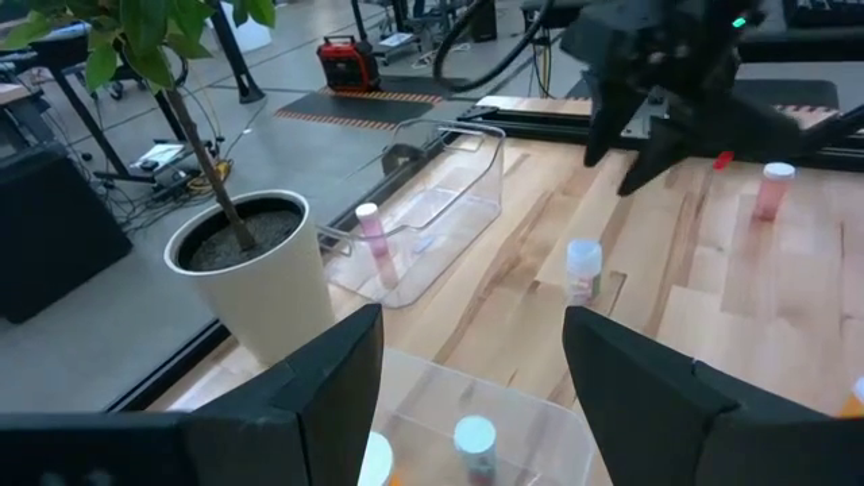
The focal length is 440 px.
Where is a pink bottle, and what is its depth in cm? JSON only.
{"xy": [778, 173], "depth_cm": 46.1}
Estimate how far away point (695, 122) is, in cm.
27.9
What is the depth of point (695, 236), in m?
0.489
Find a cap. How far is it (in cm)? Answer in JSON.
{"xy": [475, 429], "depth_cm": 28.2}
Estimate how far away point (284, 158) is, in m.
3.027
